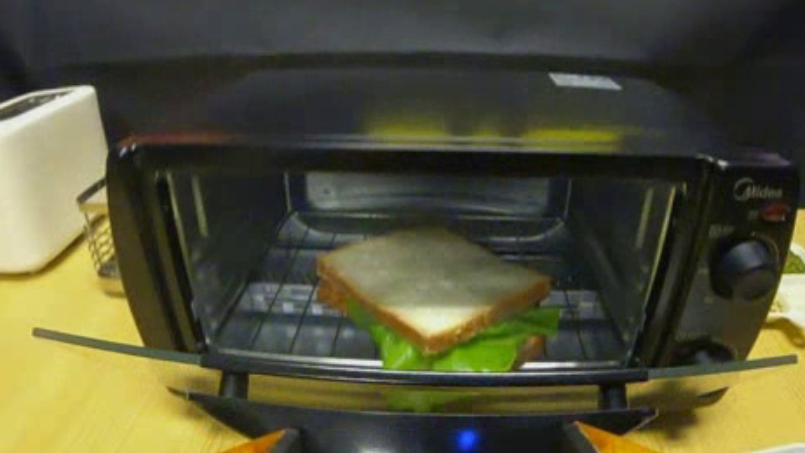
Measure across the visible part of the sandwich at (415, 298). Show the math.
Real size ≈ 13.6 cm
Edges: (317, 298), (544, 298)
Size in pixels = 544 - 317 = 227 px
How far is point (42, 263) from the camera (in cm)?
41.7
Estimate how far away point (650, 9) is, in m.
0.583
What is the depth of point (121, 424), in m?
0.277
